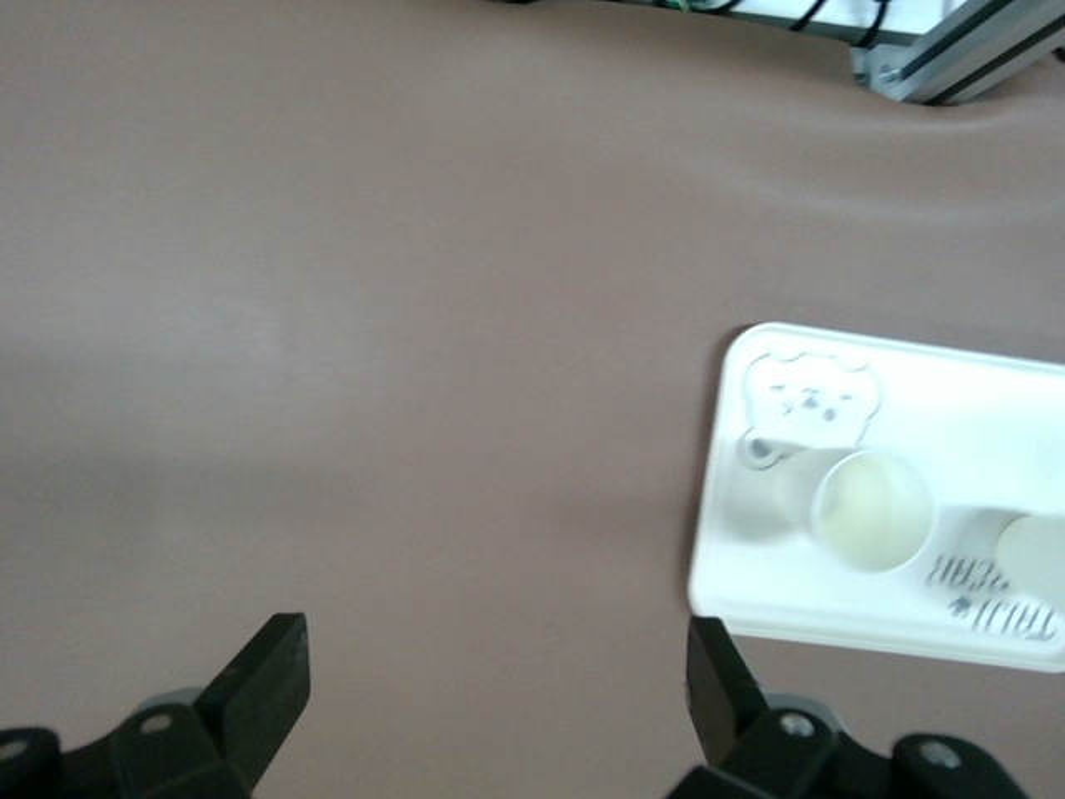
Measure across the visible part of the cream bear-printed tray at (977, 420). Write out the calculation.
Physical size ≈ 22.5 cm
Opposite edges: (873, 648), (912, 343)
Apparent size = √((912 - 873)² + (648 - 343)²) = 307 px
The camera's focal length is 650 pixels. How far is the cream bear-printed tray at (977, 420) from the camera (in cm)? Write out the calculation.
Depth = focal length · physical size / apparent size = 650 · 22.5 / 307 = 47.6 cm
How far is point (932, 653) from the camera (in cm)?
47.5
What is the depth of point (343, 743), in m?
0.463
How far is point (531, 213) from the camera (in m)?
0.449
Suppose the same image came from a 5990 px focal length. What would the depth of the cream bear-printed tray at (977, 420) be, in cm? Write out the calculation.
Depth = focal length · physical size / apparent size = 5990 · 22.5 / 307 = 439.0 cm
